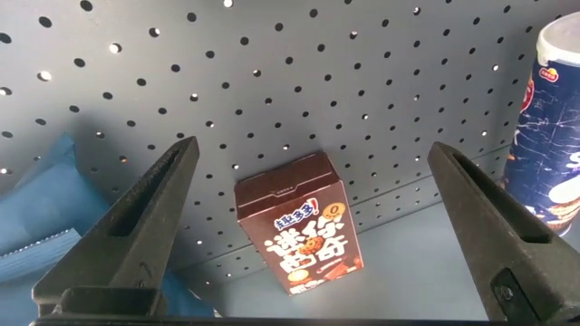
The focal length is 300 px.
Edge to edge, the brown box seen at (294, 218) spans 0.088 m.
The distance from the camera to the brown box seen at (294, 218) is 0.250 m.
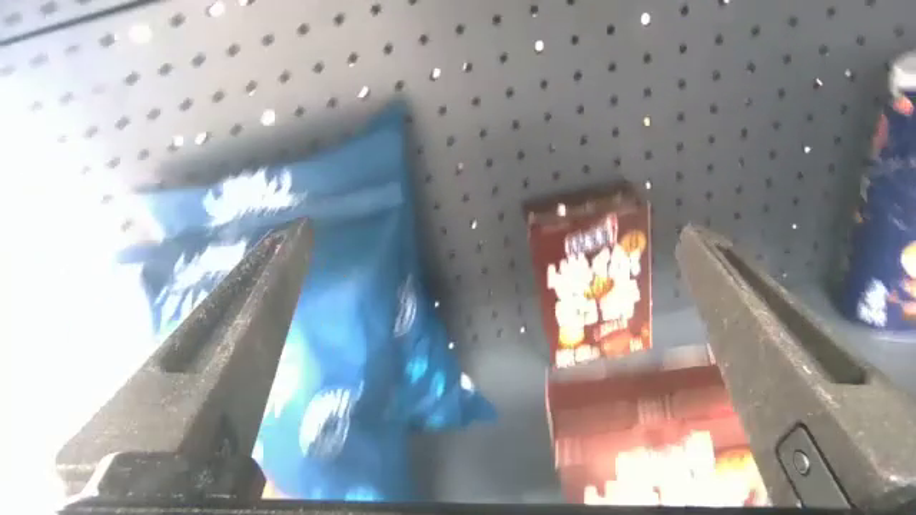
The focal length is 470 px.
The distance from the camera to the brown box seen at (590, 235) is 0.365 m.
